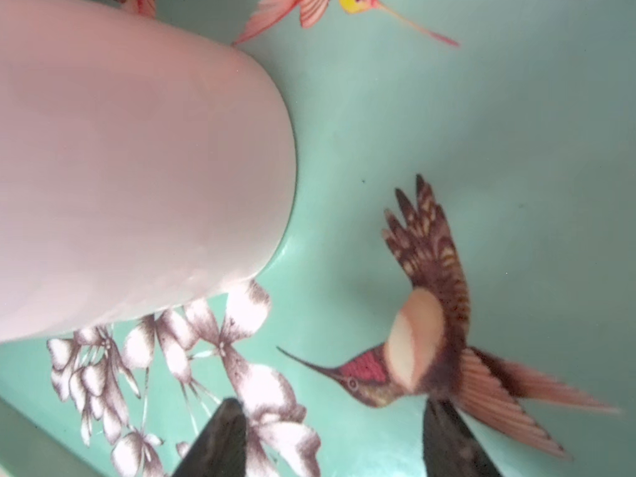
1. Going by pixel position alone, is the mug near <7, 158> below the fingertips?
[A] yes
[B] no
[B] no
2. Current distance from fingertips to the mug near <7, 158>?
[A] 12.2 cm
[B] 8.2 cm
[B] 8.2 cm
